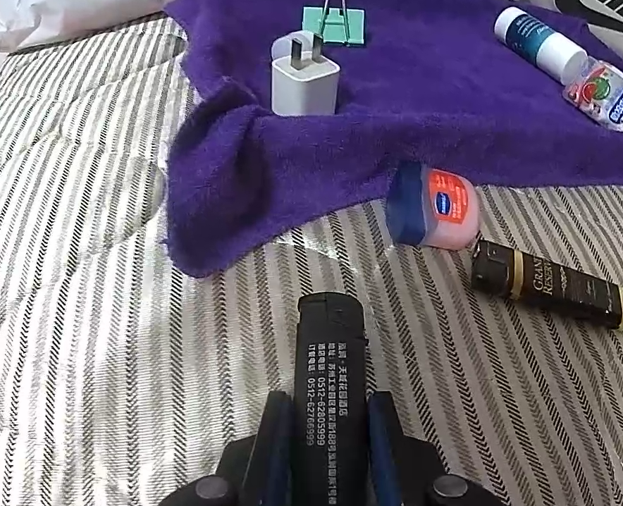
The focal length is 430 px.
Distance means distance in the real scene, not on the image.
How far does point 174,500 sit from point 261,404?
6.0 cm

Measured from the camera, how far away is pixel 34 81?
0.251 metres

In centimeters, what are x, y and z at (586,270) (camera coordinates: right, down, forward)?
(12.7, 0.6, 17.2)

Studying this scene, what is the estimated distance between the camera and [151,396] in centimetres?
12.7

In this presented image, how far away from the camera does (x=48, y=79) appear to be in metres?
0.251

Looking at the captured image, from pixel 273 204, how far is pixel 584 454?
0.150m

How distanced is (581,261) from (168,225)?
17.7 centimetres

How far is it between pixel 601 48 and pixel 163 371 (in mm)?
412

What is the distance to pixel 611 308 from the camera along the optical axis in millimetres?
148

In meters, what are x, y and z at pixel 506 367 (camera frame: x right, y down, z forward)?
(0.070, 0.040, 0.140)

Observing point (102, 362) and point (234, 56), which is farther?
point (234, 56)

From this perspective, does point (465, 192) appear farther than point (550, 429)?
Yes

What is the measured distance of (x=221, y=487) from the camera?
0.244 ft

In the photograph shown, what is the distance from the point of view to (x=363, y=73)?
0.807ft

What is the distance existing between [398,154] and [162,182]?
105 millimetres

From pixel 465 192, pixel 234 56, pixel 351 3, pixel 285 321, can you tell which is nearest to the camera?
pixel 285 321

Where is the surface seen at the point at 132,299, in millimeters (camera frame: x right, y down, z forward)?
(-66, 16, 149)

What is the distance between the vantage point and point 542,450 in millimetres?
120

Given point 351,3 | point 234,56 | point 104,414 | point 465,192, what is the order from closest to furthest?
1. point 104,414
2. point 465,192
3. point 234,56
4. point 351,3

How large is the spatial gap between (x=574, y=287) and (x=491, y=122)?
0.256ft

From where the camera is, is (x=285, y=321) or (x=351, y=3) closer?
(x=285, y=321)

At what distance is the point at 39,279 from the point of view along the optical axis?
0.502 ft

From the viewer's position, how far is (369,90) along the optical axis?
0.233m
